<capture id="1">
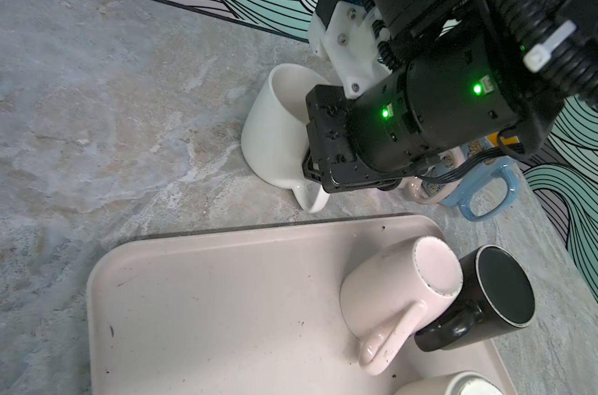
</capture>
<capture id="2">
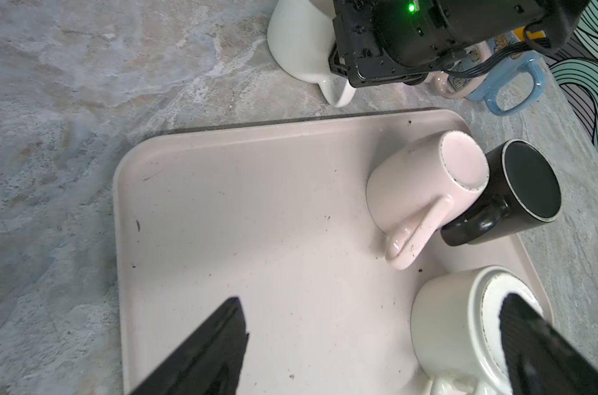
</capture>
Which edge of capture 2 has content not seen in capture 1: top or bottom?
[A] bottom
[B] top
A

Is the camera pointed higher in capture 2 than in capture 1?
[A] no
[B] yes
A

